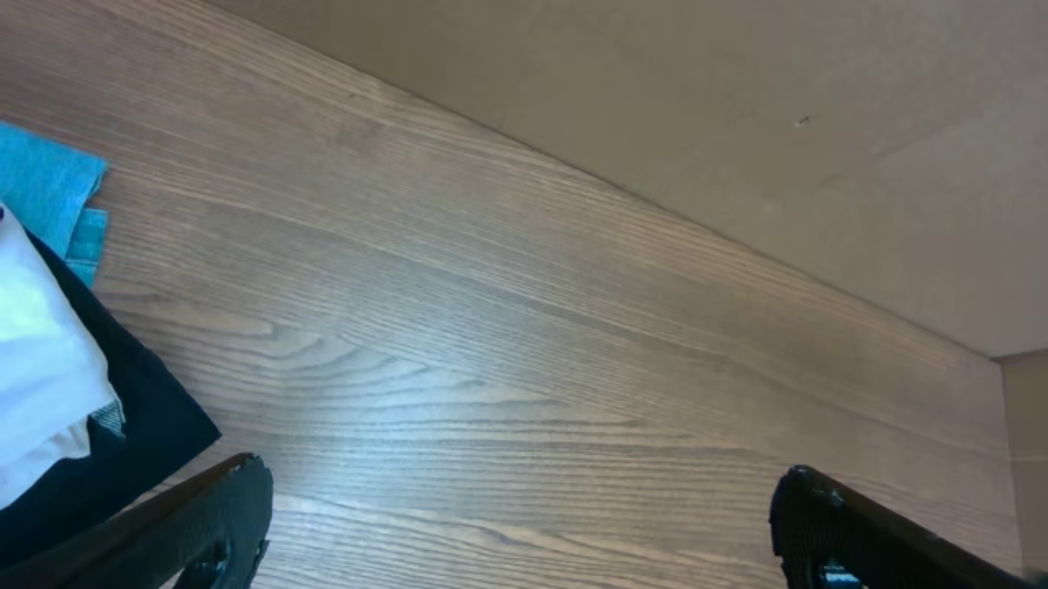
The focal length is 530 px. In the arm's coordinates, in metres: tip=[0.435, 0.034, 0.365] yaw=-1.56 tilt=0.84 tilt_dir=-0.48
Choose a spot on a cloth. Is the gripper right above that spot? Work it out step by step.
Cloth: at (56, 390)
Going straight down, the gripper lands at: (302, 443)
Gap right in the image: about -0.135 m
Gap up in the image: about 0.027 m
Image right, in the arm's axes = (cos(yaw), sin(yaw)) = (cos(-1.56), sin(-1.56)) = (0.011, -1.000)
Image up, in the arm's axes = (-sin(yaw), cos(yaw)) = (1.000, 0.011)
Move = gap right * image right + gap up * image up = -0.135 * (0.011, -1.000) + 0.027 * (1.000, 0.011) = (0.026, 0.135) m
Goal = tip + move = (0.435, 0.034) + (0.026, 0.135) = (0.461, 0.169) m
Length of the move = sqrt(0.026^2 + 0.135^2) = 0.137 m
Lined up (within 0.02 m)? 0.137 >= 0.02, so no
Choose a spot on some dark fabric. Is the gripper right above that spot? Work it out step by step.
Dark fabric: at (92, 485)
Going straight down, the gripper lands at: (302, 443)
Gap right in the image: about -0.123 m
Gap up in the image: about -0.026 m
Image right, in the arm's axes = (cos(yaw), sin(yaw)) = (cos(-1.56), sin(-1.56)) = (0.011, -1.000)
Image up, in the arm's axes = (-sin(yaw), cos(yaw)) = (1.000, 0.011)
Move = gap right * image right + gap up * image up = -0.123 * (0.011, -1.000) + (-0.026) * (1.000, 0.011) = (-0.027, 0.123) m
Goal = tip + move = (0.435, 0.034) + (-0.027, 0.123) = (0.408, 0.157) m
Length of the move = sqrt((-0.027)^2 + 0.123^2) = 0.126 m
Lined up (within 0.02 m)? 0.126 >= 0.02, so no
